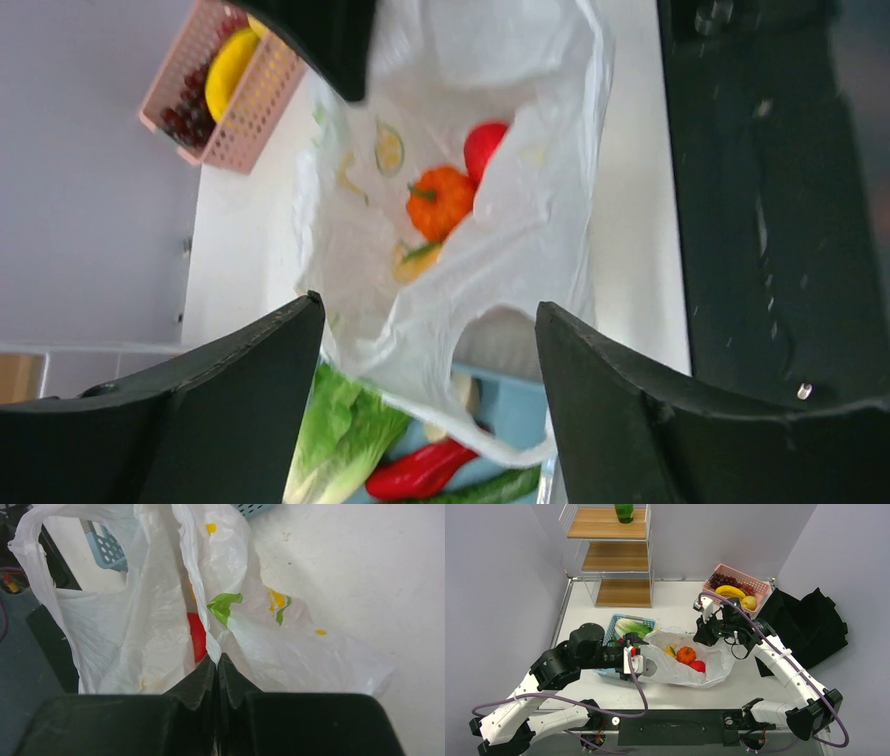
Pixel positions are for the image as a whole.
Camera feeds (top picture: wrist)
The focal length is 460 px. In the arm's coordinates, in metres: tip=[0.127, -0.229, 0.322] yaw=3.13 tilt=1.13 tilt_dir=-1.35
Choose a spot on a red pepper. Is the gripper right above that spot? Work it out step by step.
Red pepper: at (420, 473)
Where the gripper would land: (589, 334)
Offset right in the picture ≈ -0.159 m
Offset up in the picture ≈ -0.135 m
Picture right, in the arm's axes = (cos(yaw), sin(yaw)) = (cos(3.13), sin(3.13)) = (-1.000, 0.012)
Picture up, in the arm's axes = (-sin(yaw), cos(yaw)) = (-0.012, -1.000)
Move = offset right * picture right + offset up * picture up = -0.159 * (-1.000, 0.012) + (-0.135) * (-0.012, -1.000) = (0.161, 0.133) m
New position = tip + move = (0.127, -0.229) + (0.161, 0.133) = (0.288, -0.096) m
Distance to move = sqrt(0.161^2 + 0.133^2) = 0.209 m
Lined up (within 0.02 m)? 0.209 >= 0.02, so no
